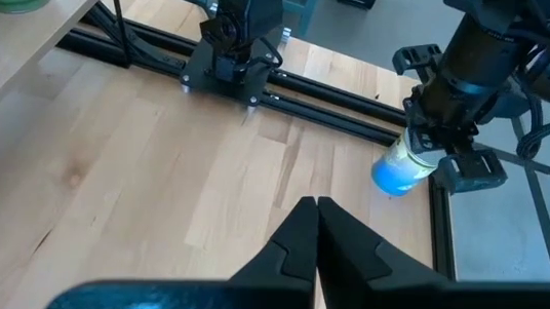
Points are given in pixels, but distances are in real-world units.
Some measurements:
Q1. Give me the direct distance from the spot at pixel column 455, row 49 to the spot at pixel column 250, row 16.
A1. About 0.242 m.

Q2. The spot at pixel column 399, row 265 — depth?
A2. Depth: 0.062 m.

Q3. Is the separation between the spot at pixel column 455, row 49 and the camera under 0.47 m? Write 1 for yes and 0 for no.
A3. 1

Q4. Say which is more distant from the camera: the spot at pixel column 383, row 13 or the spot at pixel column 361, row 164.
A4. Probably the spot at pixel column 383, row 13.

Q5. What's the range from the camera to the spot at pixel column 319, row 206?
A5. Roughly 0.097 m.

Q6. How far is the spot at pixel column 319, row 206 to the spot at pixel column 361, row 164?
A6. Best guess: 0.443 m.

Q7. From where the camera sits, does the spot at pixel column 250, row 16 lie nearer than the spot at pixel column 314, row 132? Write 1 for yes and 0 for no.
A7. 1

